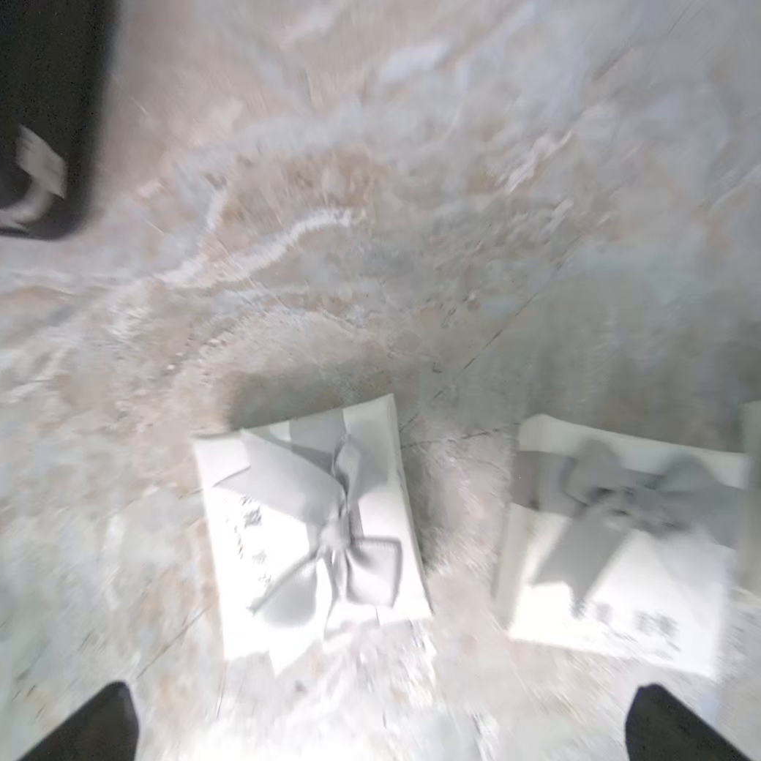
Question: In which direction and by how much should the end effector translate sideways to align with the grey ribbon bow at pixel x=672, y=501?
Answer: 10.4 cm to the right or so.

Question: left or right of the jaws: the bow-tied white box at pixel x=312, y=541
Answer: That's left.

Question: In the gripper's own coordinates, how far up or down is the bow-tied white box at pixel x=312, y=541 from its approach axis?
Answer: It's 2.5 cm down.

